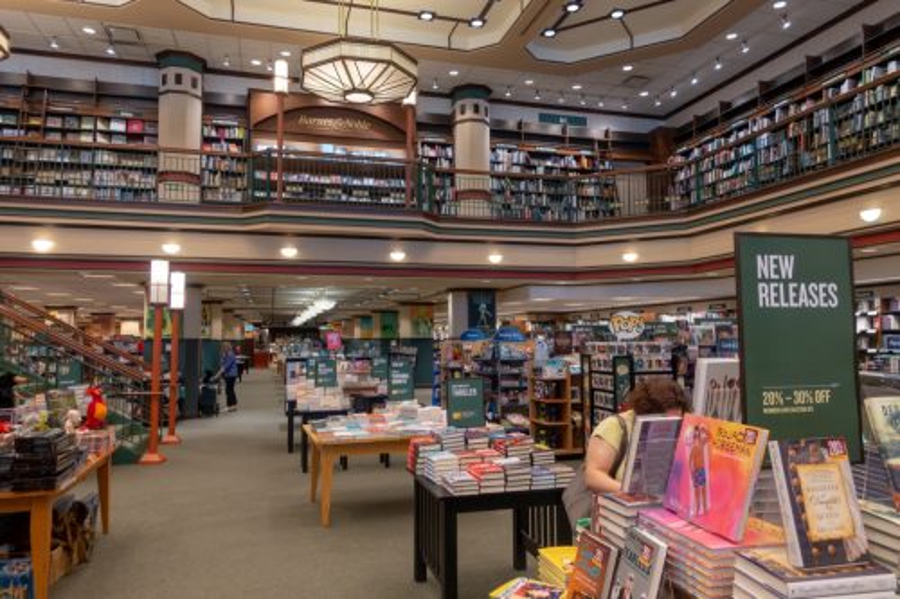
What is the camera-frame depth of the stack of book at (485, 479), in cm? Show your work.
Edge pixels: (467, 471), (504, 471)
True span parallel to the image plane ≈ 21.6 cm
Span in the image = 504 − 467 = 37 px
Focal length ≈ 640 px
Distance = focal length × true span / span in the image = 640 × 21.6 / 37 = 373.6 cm
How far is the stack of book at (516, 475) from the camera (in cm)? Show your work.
Edge pixels: (497, 462), (529, 462)
True span parallel to the image plane ≈ 18.7 cm
Span in the image = 529 − 497 = 32 px
Distance = focal length × true span / span in the image = 640 × 18.7 / 32 = 374.0 cm
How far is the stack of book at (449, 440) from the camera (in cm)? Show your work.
Edge pixels: (437, 438), (465, 438)
True span parallel to the image plane ≈ 19.4 cm
Span in the image = 465 − 437 = 28 px
Distance = focal length × true span / span in the image = 640 × 19.4 / 28 = 443.4 cm
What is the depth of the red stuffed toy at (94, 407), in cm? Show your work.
Edge pixels: (98, 385), (93, 429)
True span parallel to the image plane ≈ 39.2 cm
Span in the image = √((98 − 93)² + (429 − 385)²) = 44 px
Distance = focal length × true span / span in the image = 640 × 39.2 / 44 = 570.2 cm
